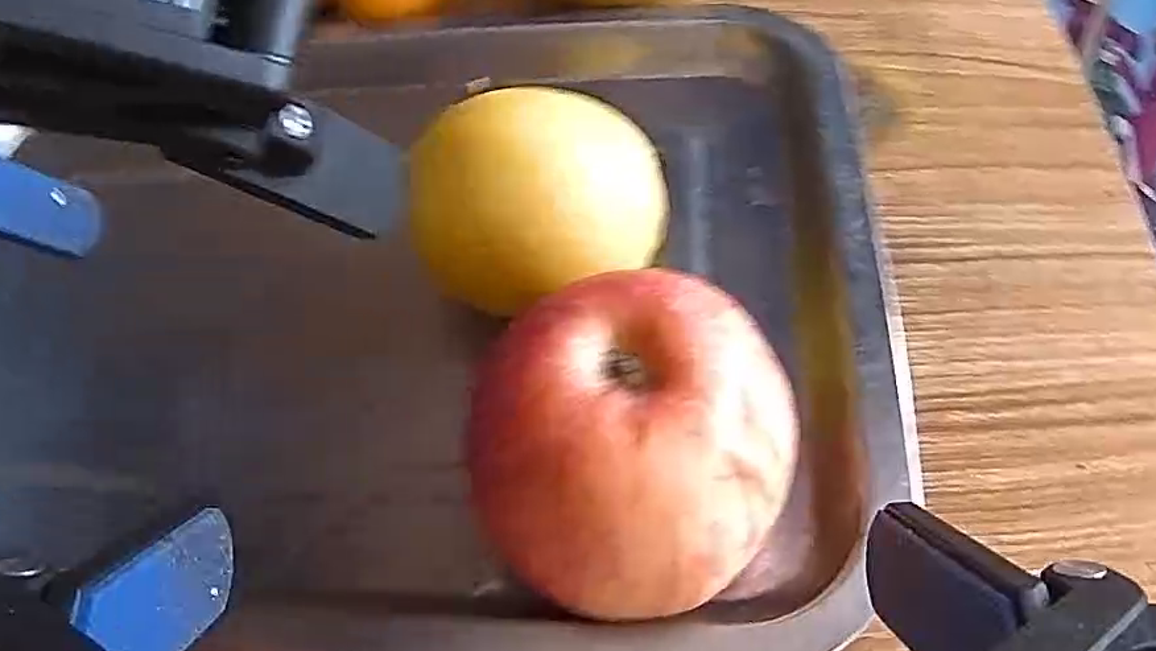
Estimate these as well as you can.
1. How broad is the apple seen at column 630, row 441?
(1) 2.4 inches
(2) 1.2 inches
(1) 2.4 inches
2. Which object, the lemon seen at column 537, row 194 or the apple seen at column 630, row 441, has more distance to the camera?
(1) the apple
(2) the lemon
(2) the lemon
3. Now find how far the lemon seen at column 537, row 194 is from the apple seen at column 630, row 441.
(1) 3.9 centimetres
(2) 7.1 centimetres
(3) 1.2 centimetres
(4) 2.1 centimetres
(2) 7.1 centimetres
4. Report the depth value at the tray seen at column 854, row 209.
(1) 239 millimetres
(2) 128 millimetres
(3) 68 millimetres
(1) 239 millimetres
